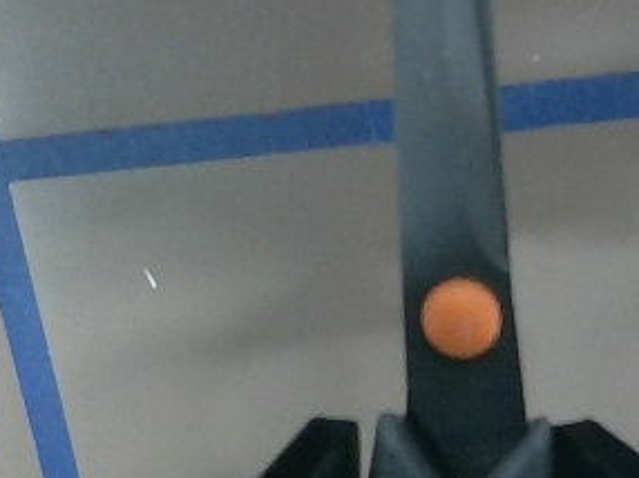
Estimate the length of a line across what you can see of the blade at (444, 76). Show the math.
Physical span ≈ 1.3 cm
Edge pixels: (397, 81), (492, 73)
Span in the image = √((492 − 397)² + (81 − 73)²) = 95 px
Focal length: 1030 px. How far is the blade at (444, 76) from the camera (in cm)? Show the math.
Distance = focal length × physical span ÷ span in the image = 1030 × 1.3 ÷ 95 = 14.1 cm
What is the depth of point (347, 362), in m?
0.249
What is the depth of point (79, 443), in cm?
26.2
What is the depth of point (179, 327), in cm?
25.2
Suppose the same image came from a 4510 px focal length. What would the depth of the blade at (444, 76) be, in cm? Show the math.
Distance = focal length × physical span ÷ span in the image = 4510 × 1.3 ÷ 95 = 61.7 cm
